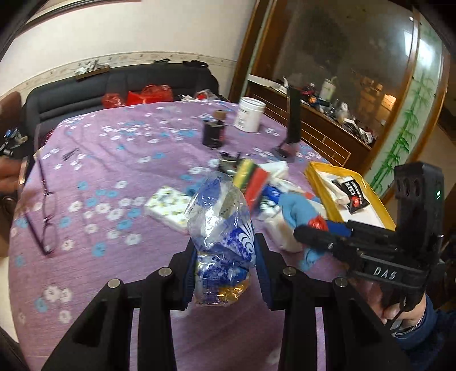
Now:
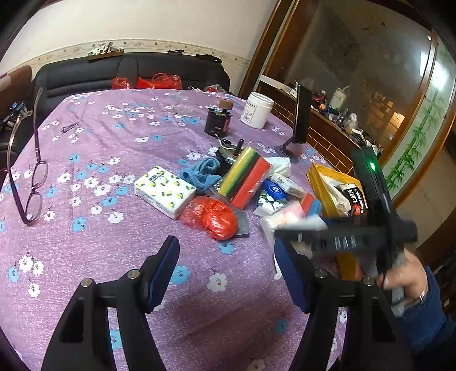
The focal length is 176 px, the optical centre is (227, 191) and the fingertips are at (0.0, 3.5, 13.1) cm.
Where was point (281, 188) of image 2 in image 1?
[280, 191]
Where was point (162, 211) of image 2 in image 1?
[175, 228]
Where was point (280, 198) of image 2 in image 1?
[280, 201]
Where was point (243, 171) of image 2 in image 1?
[245, 183]
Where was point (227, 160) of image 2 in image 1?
[228, 173]
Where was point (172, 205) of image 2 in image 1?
[184, 222]
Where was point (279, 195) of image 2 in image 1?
[279, 199]
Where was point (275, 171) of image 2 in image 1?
[273, 176]
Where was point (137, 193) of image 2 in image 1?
[149, 213]
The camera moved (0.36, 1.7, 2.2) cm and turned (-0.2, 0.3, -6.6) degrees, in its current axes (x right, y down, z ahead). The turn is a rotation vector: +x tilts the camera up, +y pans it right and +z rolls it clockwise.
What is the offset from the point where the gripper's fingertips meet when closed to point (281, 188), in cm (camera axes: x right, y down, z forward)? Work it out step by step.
Same point in image 1: (280, 191)
Lens distortion: small
Corrected for the turn = (280, 191) rotated by (0.2, -0.3, 6.6) degrees = (279, 196)
Shift in y = 196 - 188 = 8 px, too small to triangulate
Estimated depth ≈ 30.9 cm
Right of the camera ≈ 9.8 cm
Down from the camera ≈ -0.6 cm
From the fingertips = (right, down, depth) - fingertips = (9.8, -0.6, 30.9) - (0.0, 3.5, 13.1) = (9.8, -4.1, 17.8) cm
Is that point where the fingertips would close? no
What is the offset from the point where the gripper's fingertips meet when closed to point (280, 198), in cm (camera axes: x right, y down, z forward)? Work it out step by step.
Same point in image 1: (280, 201)
Lens distortion: small
Corrected for the turn = (280, 201) rotated by (0.2, -0.3, 6.6) degrees = (278, 206)
Shift in y = 206 - 198 = 8 px, too small to triangulate
Estimated depth ≈ 28.7 cm
Right of the camera ≈ 8.9 cm
Down from the camera ≈ 1.1 cm
From the fingertips = (right, down, depth) - fingertips = (8.9, 1.1, 28.7) - (0.0, 3.5, 13.1) = (8.9, -2.4, 15.6) cm
Is that point where the fingertips would close? no
